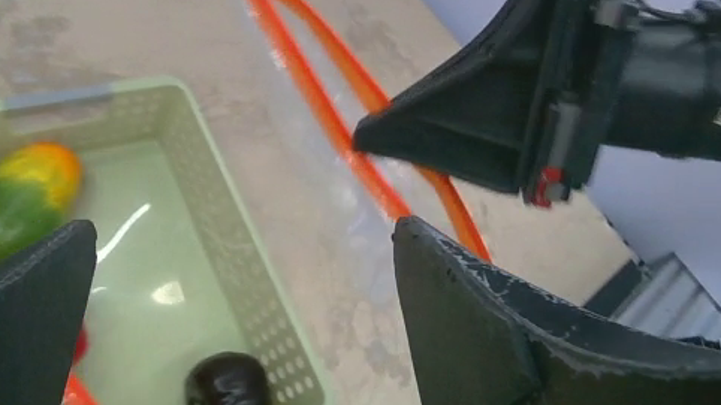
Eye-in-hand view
Input: Would you say the pale green tray at pixel <234, 203> is left or right of the gripper?
Output: left
Input: lateral offset of the green-red mango at pixel <15, 202> from the gripper fingers? Report lengths in mm.
Output: left: 175
Input: How far to go forward till I'm level with the green-red mango at pixel <15, 202>? Report lengths in mm.
Output: 160
Input: Forward distance along the gripper's axis, fingertips to the dark purple fruit at pixel <226, 398>? Report lengths in mm.
Output: 50
Input: How far must you still advance to be level with the pale green tray at pixel <234, 203>? Report lengths in mm.
Output: 183
Input: What side-to-side motion aligns the claw with the dark purple fruit at pixel <226, 398>? Report lengths in mm.
Output: left: 25
